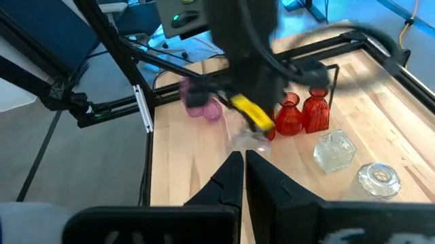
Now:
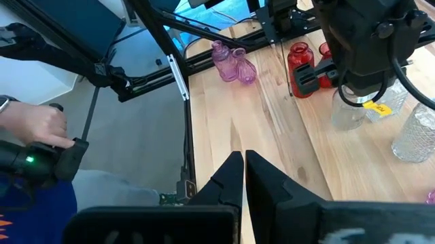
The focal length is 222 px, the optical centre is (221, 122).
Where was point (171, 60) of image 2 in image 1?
[137, 91]
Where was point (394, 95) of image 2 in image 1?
[344, 151]
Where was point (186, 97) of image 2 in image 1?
[150, 130]
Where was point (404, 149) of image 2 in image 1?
hidden
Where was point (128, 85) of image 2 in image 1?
[89, 111]
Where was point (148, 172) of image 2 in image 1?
[108, 199]
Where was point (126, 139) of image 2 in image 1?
[87, 160]
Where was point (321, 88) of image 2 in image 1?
[281, 135]
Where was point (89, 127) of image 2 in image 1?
[47, 144]
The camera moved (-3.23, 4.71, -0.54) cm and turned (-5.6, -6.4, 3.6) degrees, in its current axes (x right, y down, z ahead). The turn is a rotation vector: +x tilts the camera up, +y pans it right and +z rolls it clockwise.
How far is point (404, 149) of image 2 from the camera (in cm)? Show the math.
Same point in image 1: hidden, so can't triangulate
Depth by eye ≈ 36.5 cm
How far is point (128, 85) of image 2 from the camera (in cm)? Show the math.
Same point in image 1: (89, 111)
Lens distortion: small
Without the rotation = (89, 111) rotated by (5.6, 6.4, -3.6) degrees = (119, 98)
Shift in y = 98 - 85 = 13 px
Pixels from centre = 98 - 122 = -24 px
Depth = (focal length * move down - pixels from centre * move ahead) / shift = (222 * 4.71 - (-24) * (-0.54)) / 13 = (1045.62 - 12.96) / 13 = 1032.66 / 13 = 79.4 cm
